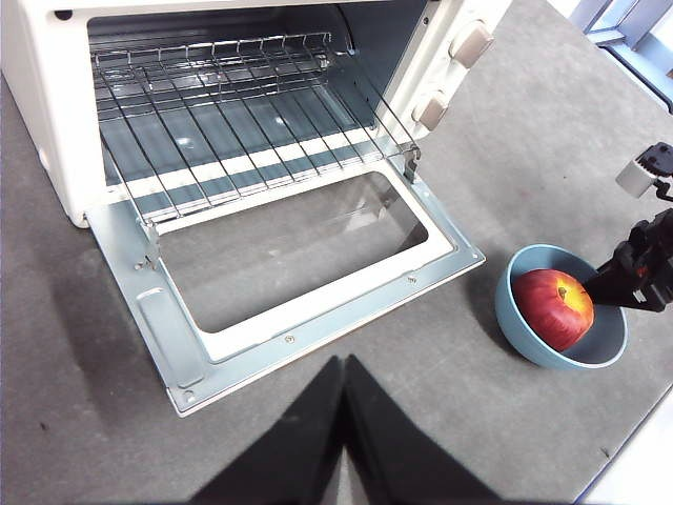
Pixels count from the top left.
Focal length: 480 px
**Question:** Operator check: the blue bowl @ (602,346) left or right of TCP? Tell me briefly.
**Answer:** Should be right.

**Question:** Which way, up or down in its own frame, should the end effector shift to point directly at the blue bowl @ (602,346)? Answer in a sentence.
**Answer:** You'd move down.

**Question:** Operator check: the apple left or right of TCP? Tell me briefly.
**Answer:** Should be right.

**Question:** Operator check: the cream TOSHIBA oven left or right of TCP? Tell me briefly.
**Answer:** Should be left.

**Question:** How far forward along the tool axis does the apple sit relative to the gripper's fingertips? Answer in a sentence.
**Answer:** That'd be 26.3 cm.

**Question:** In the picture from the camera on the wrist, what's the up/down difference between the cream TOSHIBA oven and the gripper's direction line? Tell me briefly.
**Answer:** 1.0 cm up.

